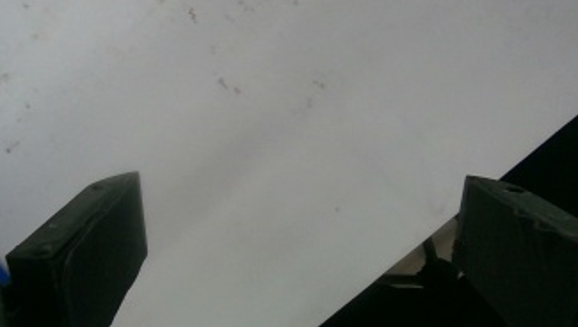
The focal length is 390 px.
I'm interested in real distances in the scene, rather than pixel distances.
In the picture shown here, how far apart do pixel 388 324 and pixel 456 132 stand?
0.511 ft

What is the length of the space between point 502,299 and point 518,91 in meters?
0.211

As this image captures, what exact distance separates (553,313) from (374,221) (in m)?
0.187

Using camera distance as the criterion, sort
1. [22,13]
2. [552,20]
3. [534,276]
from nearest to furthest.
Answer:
1. [534,276]
2. [22,13]
3. [552,20]

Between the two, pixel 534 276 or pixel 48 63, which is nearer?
pixel 534 276

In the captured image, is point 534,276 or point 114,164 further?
point 114,164

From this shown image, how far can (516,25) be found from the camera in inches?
9.81

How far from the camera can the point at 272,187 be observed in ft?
0.817

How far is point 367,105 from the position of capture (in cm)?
24.8

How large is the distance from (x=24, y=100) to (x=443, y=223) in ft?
0.922

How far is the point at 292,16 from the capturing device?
0.239 m

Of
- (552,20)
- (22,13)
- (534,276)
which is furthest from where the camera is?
(552,20)

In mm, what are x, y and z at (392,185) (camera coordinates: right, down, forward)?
(66, 14, 255)

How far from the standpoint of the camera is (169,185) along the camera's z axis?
0.244 metres

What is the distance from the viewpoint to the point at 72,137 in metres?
0.236

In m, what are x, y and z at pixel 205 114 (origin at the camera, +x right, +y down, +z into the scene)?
(-0.053, -0.031, 0.241)

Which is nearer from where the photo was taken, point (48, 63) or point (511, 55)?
point (48, 63)

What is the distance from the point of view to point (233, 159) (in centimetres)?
24.5

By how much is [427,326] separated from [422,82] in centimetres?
19.0

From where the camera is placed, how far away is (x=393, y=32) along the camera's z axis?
9.62 inches

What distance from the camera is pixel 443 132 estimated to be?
253mm

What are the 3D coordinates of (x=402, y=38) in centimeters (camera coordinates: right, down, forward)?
(7.0, -7.8, 24.5)
